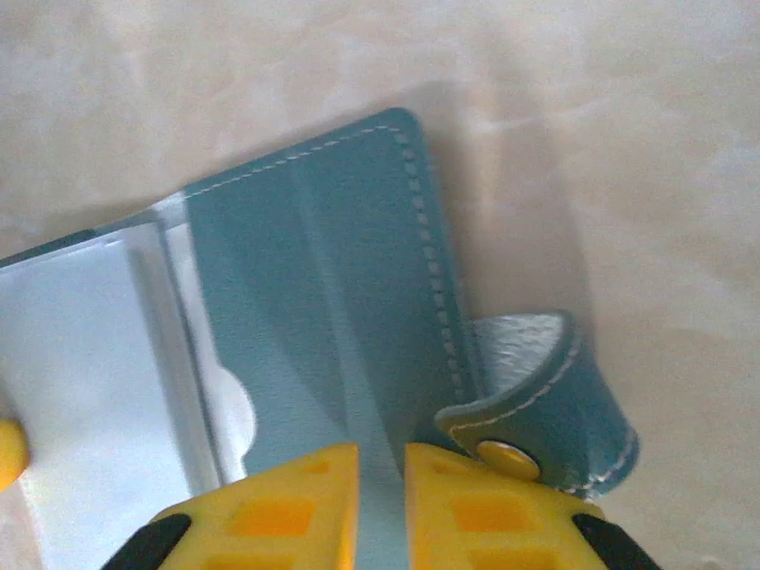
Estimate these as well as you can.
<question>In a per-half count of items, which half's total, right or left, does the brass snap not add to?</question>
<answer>left</answer>
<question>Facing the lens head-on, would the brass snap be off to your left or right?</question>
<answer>left</answer>
